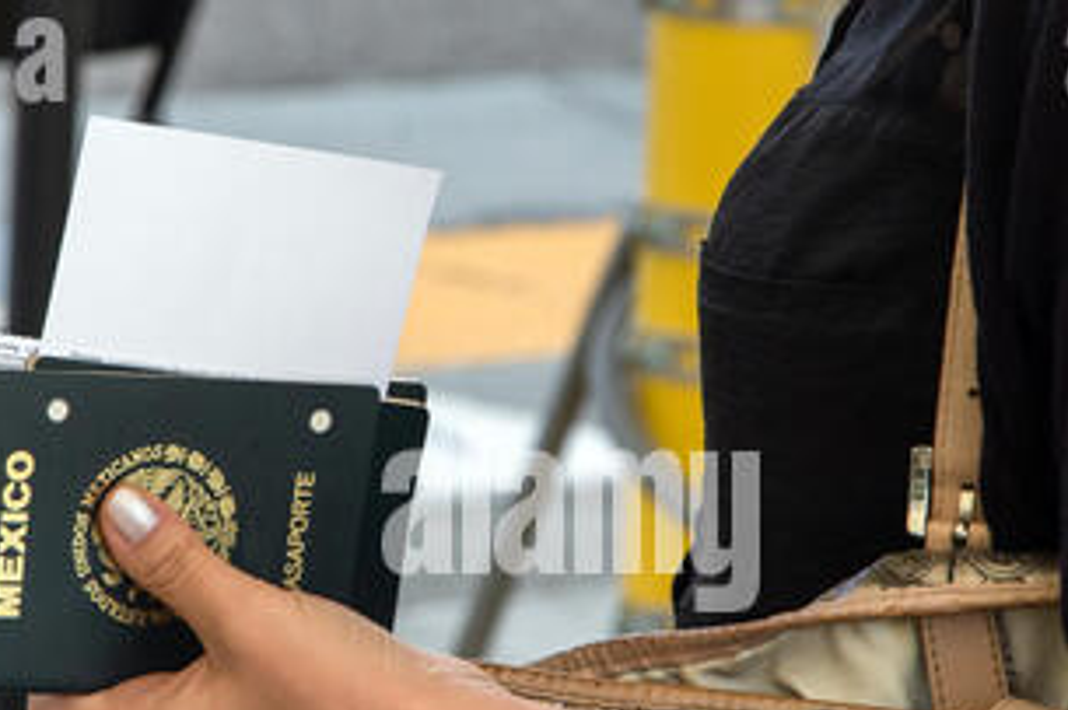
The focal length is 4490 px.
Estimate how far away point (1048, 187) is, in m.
1.07
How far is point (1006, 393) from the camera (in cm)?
111.9
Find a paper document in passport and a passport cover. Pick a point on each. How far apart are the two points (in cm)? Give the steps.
Paper document in passport: at (239, 257), depth: about 119.0 cm
Passport cover: at (190, 459), depth: about 117.2 cm
Difference in the image plane: about 5.5 cm
Depth difference = 119.0 - 117.2 = 1.8 cm
Total distance = sqrt(difference in the image plane^2 + depth difference^2) = sqrt(5.5^2 + 1.8^2) = 5.8 cm
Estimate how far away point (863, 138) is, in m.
1.19
